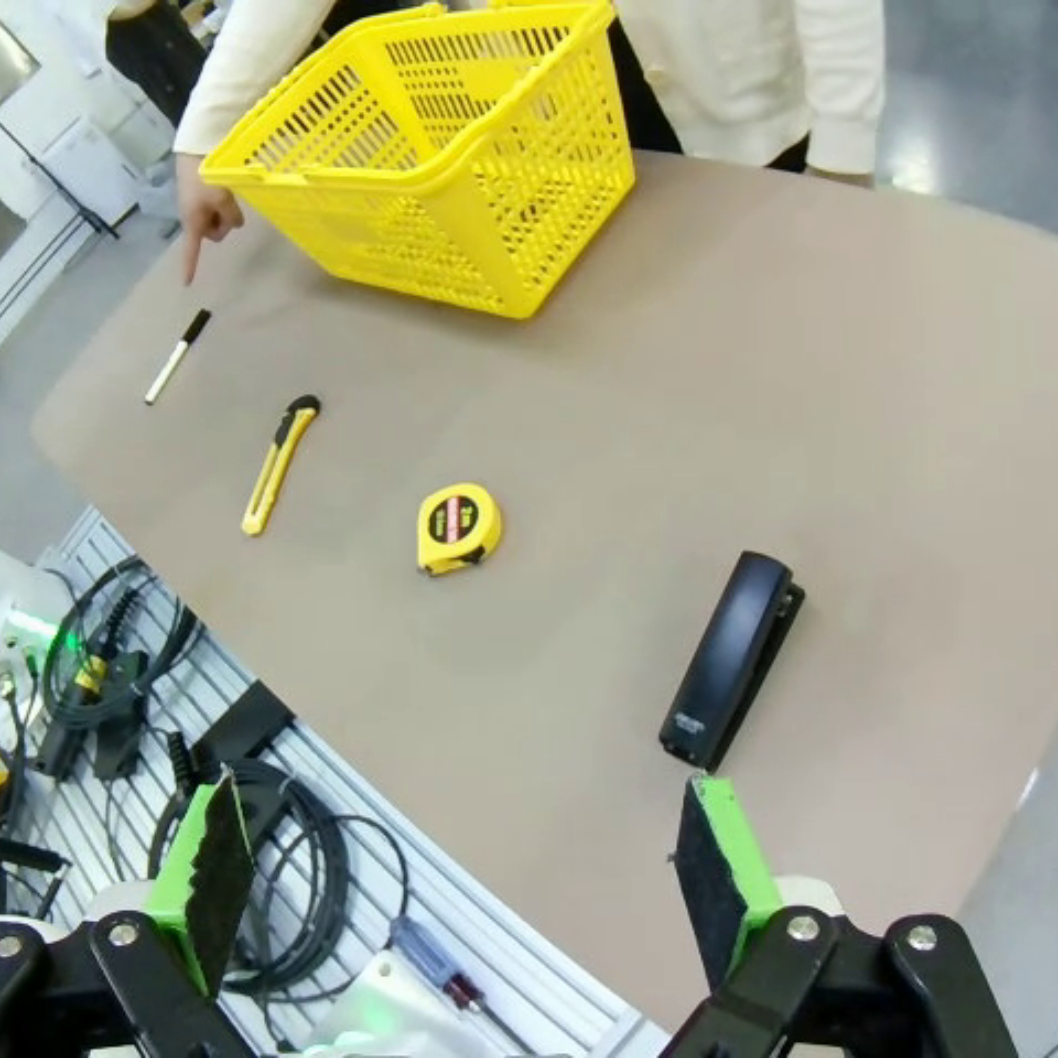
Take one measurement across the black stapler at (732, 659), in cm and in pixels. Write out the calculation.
Physical span ≈ 11.5 cm
Edges: (684, 760), (779, 561)
Span in the image = sqrt((779 - 684)^2 + (760 - 561)^2) = 221 px
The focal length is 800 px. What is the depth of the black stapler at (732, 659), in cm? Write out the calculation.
Distance = focal length * physical span / span in the image = 800 * 11.5 / 221 = 41.6 cm
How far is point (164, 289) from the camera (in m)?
1.019
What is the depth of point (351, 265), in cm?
72.8
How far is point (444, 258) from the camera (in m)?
0.594
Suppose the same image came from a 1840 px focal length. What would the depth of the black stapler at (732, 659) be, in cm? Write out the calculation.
Distance = focal length * physical span / span in the image = 1840 * 11.5 / 221 = 95.7 cm
